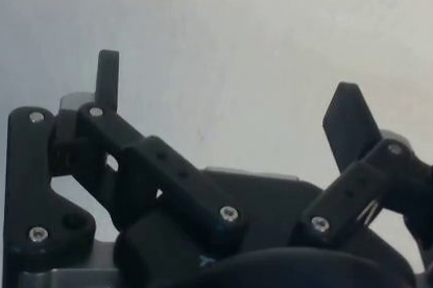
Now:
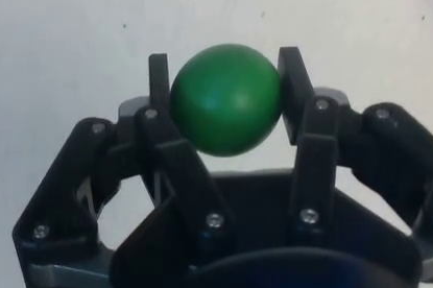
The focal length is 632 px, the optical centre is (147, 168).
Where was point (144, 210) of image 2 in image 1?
hidden
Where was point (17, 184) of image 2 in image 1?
out of view
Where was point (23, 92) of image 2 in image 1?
out of view
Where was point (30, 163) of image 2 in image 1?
out of view
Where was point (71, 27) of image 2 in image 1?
out of view
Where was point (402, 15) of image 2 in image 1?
out of view
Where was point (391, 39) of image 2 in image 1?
out of view
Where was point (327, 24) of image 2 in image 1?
out of view
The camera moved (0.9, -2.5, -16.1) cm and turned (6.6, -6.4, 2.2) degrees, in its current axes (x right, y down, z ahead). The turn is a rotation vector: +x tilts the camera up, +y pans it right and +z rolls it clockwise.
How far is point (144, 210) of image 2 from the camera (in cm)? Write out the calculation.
Match in image 1: hidden, so can't triangulate
Depth ≈ 63.1 cm
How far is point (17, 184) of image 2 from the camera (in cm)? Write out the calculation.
Match in image 1: out of view, so can't triangulate
Depth ≈ 63.1 cm
